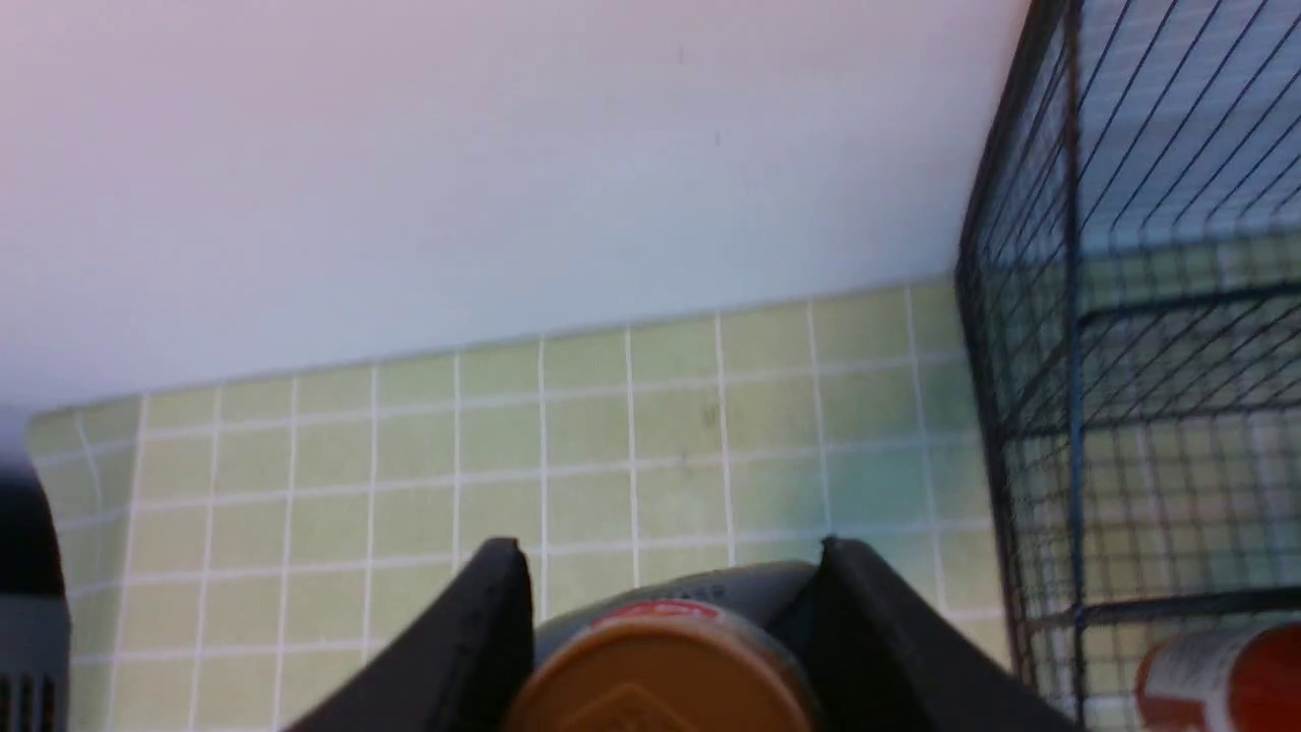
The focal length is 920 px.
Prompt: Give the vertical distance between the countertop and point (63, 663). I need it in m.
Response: 0.000m

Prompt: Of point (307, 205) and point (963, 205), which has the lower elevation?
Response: point (963, 205)

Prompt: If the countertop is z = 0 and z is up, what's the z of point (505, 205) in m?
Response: 0.156m

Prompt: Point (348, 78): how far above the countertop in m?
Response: 0.249m

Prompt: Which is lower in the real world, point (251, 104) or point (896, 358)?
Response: point (896, 358)

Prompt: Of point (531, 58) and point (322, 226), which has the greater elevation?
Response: point (531, 58)

